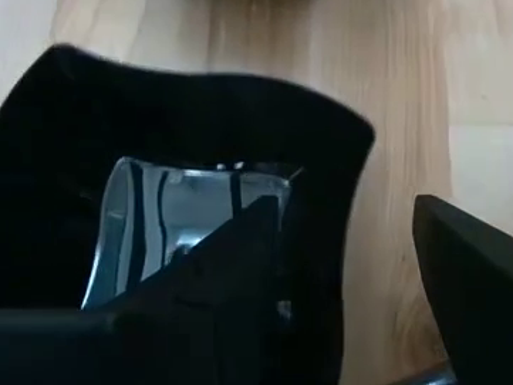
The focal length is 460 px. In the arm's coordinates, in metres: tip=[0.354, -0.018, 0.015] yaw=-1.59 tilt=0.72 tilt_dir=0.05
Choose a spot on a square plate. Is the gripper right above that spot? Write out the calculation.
Square plate: at (134, 176)
Going straight down, the gripper lands at: (348, 235)
Gap right in the picture ≈ -0.062 m
Gap up in the picture ≈ 0.017 m
Picture right, in the arm's axes = (cos(yaw), sin(yaw)) = (cos(-1.59), sin(-1.59)) = (-0.019, -1.000)
Picture up, in the arm's axes = (-sin(yaw), cos(yaw)) = (1.000, -0.019)
Move = gap right × picture right + gap up × picture up = -0.062 × (-0.019, -1.000) + 0.017 × (1.000, -0.019) = (0.018, 0.062) m
Goal = tip + move = (0.354, -0.018) + (0.018, 0.062) = (0.372, 0.044) m
Distance to move = √(0.018² + 0.062²) = 0.065 m
Lined up (within 0.02 m)? 0.065 ≥ 0.02, so no
